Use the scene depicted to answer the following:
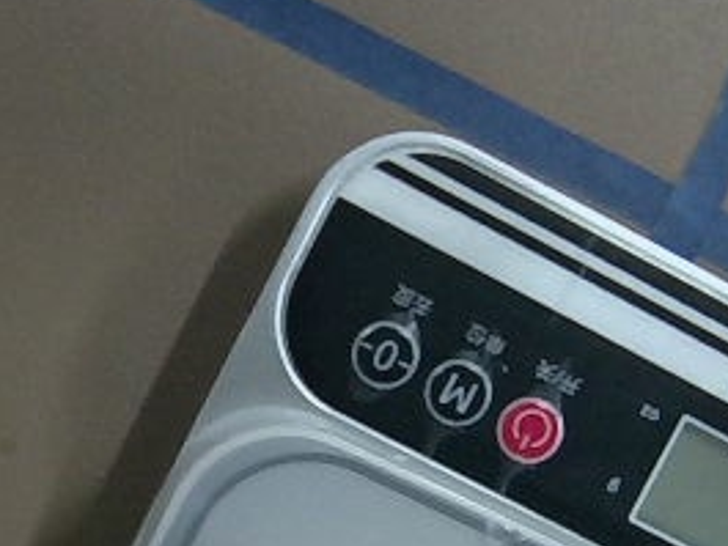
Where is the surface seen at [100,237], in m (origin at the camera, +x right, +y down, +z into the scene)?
(-0.048, -0.007, 0.233)

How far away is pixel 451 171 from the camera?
226 millimetres

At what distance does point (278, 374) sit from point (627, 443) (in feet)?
0.21

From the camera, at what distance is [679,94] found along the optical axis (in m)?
0.25

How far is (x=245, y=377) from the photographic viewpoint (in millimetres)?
219

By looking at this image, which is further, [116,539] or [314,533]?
[116,539]

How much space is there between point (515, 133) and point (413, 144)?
3.0cm

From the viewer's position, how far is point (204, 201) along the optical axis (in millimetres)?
237

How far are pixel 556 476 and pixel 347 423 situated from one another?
0.04 m

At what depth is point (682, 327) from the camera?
0.23m

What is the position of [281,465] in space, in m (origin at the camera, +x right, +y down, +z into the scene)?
(-0.013, 0.031, 0.206)

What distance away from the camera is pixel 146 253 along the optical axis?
235 millimetres

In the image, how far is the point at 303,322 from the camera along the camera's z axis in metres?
0.22

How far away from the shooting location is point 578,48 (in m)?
0.25

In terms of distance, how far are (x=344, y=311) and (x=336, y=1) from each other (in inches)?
2.34

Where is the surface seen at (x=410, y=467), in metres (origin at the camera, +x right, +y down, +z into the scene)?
(0.008, 0.034, 0.222)

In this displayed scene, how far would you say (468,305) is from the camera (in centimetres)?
22.6

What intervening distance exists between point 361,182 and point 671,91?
0.07 meters
